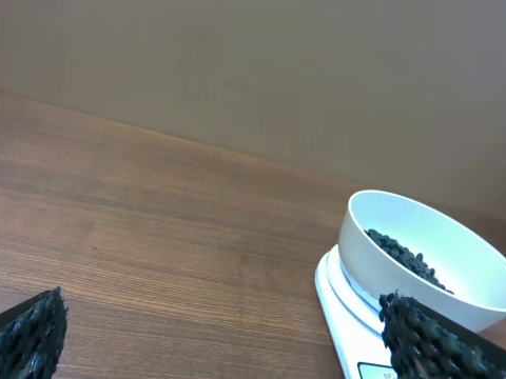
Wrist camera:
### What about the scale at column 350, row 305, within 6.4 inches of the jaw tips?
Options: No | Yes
No

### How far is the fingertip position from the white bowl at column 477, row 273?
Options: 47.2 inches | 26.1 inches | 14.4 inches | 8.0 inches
14.4 inches

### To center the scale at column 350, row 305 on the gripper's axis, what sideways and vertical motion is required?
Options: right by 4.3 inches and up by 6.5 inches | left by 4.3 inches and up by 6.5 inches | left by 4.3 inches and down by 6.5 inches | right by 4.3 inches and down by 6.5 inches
right by 4.3 inches and down by 6.5 inches

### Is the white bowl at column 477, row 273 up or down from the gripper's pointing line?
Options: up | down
down

